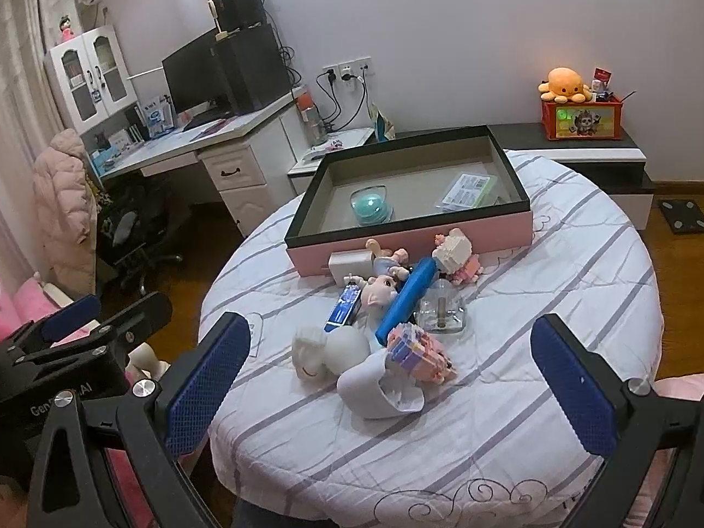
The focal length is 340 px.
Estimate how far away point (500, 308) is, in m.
0.297
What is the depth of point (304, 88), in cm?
152.3
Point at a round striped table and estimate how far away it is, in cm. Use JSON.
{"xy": [559, 284], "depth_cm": 29.8}
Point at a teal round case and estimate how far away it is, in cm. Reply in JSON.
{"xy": [371, 205], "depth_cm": 43.7}
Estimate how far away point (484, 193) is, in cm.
39.7
